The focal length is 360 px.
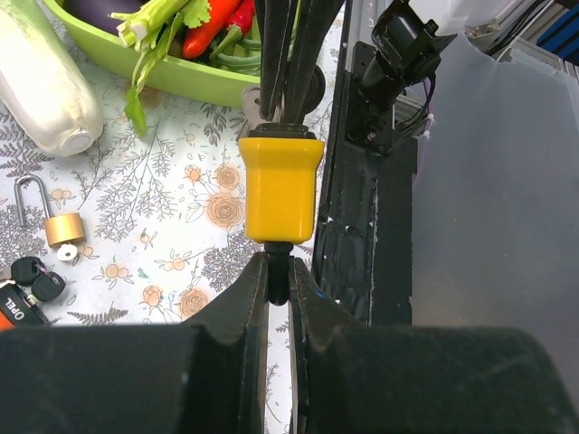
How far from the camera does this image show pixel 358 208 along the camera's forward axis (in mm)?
451

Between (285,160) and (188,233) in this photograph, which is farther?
(188,233)

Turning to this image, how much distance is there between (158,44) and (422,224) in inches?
14.82

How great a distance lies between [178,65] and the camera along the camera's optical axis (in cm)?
34.6

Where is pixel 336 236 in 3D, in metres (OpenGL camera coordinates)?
(0.064, -0.019, -0.425)

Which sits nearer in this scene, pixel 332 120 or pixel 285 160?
pixel 285 160

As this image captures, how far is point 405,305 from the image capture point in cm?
41.6

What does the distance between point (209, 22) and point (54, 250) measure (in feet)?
0.905

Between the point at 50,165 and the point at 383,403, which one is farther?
the point at 50,165

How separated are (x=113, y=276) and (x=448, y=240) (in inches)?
16.15

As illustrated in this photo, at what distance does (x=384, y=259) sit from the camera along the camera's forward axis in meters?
0.431

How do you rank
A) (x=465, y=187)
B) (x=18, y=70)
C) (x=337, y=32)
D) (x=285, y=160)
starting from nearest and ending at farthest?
(x=285, y=160), (x=18, y=70), (x=465, y=187), (x=337, y=32)

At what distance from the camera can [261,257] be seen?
0.140 metres

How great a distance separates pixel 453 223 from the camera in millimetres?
492

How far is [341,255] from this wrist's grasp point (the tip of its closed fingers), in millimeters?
280

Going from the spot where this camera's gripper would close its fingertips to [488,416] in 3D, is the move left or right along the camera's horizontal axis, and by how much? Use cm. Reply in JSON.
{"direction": "right", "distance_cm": 1.8}

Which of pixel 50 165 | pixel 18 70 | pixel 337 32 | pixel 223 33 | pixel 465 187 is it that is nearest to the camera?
pixel 18 70

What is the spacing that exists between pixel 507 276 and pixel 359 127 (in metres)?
0.292

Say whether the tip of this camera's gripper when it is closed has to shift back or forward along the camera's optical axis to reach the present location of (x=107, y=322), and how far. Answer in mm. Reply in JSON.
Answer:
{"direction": "forward", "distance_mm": 166}

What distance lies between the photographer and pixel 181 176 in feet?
1.276

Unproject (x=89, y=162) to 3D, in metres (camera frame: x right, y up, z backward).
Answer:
(-0.199, 0.060, -0.363)

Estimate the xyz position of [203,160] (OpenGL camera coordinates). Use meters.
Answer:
(-0.090, 0.068, -0.405)

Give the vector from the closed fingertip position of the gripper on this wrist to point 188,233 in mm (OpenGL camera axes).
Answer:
(-96, 4, -219)

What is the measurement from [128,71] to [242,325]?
393 millimetres

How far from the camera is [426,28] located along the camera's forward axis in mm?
390

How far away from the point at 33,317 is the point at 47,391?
31.2cm

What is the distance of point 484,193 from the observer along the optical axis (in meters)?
0.536
